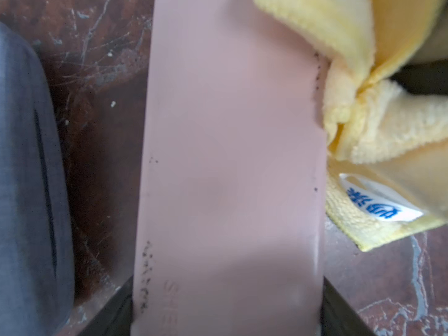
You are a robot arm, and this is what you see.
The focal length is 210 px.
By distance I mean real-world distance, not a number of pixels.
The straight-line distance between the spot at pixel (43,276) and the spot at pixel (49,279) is 0.005 m.
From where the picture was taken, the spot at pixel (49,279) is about 0.107 m away.
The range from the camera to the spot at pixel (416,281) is 0.111 m.
